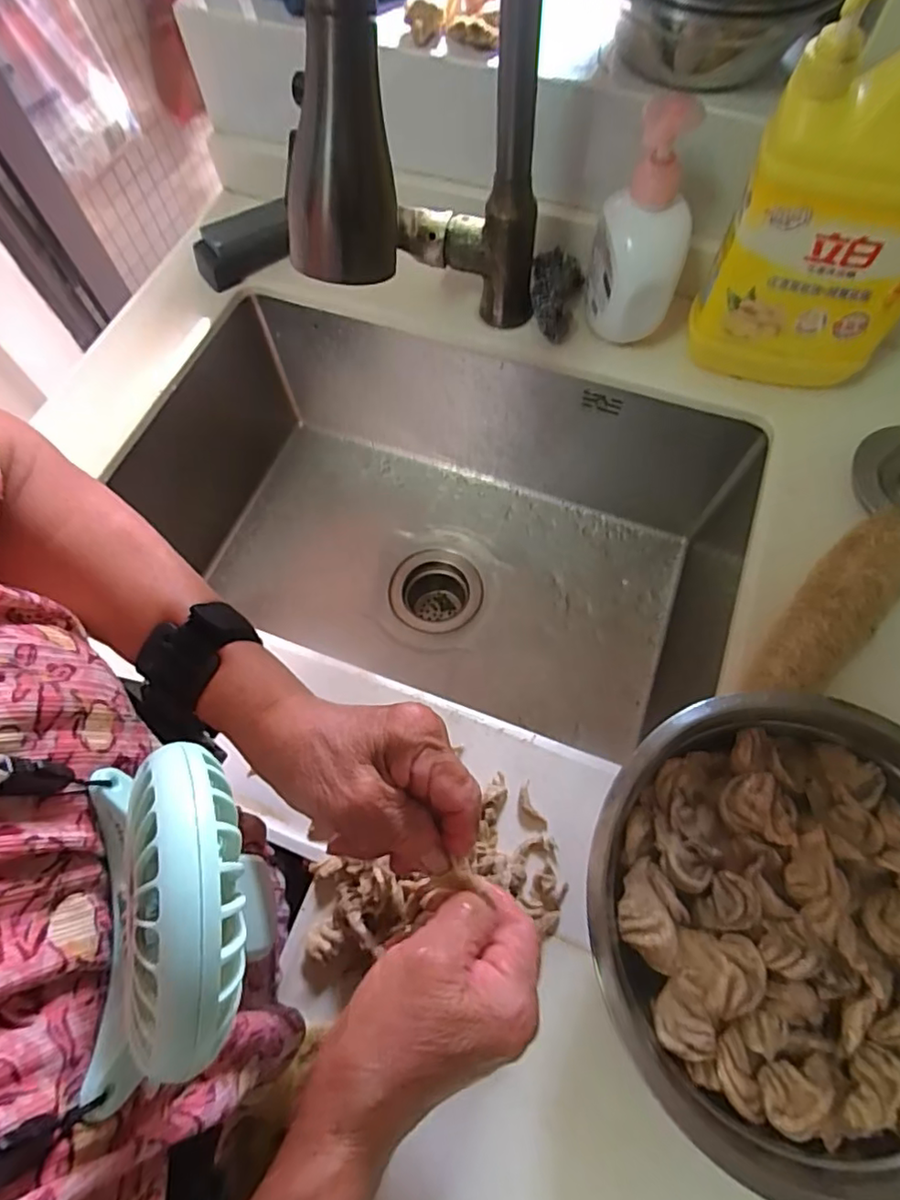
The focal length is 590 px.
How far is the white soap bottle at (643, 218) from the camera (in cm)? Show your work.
Edge pixels: (681, 93), (617, 345)
Physical size: about 21.1 cm
Size in the image = sqrt((681 - 617)^2 + (345 - 93)^2) = 260 px
Depth = focal length * physical size / size in the image = 590 * 21.1 / 260 = 47.9 cm
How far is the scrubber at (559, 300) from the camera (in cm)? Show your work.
Edge pixels: (563, 249), (549, 343)
Physical size: about 8.8 cm
Size in the image = sqrt((563 - 549)^2 + (343 - 249)^2) = 95 px
Depth = focal length * physical size / size in the image = 590 * 8.8 / 95 = 54.7 cm
